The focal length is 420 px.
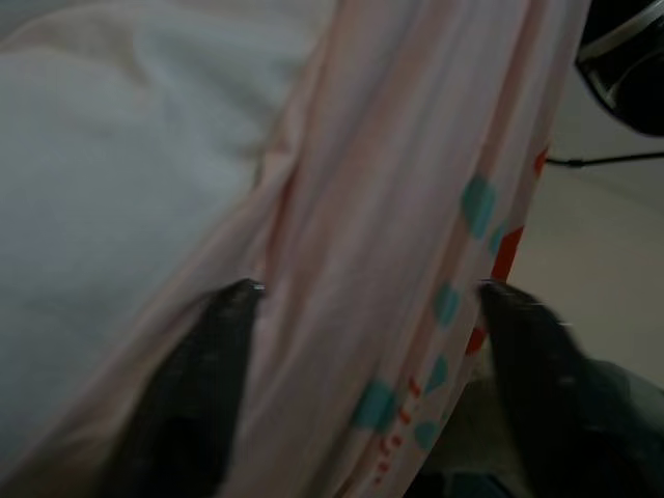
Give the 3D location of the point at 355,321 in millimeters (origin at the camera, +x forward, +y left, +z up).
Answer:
(123, -6, -21)

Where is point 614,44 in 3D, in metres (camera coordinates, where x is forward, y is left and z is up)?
(0.273, -0.182, 0.132)

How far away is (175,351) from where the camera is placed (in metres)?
0.075

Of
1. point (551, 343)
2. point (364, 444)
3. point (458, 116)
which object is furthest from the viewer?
point (364, 444)

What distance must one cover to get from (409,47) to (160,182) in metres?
0.070

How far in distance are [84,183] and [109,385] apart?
4.0 centimetres

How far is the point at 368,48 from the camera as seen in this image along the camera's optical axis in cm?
10.3

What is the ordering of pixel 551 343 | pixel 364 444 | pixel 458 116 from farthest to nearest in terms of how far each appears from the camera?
pixel 364 444 → pixel 458 116 → pixel 551 343

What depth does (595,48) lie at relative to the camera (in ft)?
0.916

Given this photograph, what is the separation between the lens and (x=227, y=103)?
0.328 feet

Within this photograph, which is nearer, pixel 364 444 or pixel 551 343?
pixel 551 343

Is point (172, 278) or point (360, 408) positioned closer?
point (172, 278)

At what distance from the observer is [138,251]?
0.085 m

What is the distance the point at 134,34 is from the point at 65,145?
0.029 m

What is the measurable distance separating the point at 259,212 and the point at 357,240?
0.028 meters

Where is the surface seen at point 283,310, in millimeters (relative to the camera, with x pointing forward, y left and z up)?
(108, 13, -16)

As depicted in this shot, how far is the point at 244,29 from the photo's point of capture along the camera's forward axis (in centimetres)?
9.9

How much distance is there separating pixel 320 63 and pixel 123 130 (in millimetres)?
47

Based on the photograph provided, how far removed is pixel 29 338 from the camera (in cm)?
7.6

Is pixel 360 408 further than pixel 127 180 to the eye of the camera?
Yes

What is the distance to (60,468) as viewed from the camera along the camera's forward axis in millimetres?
78

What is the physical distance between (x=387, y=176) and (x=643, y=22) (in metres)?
0.262

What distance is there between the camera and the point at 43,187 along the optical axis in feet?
0.258
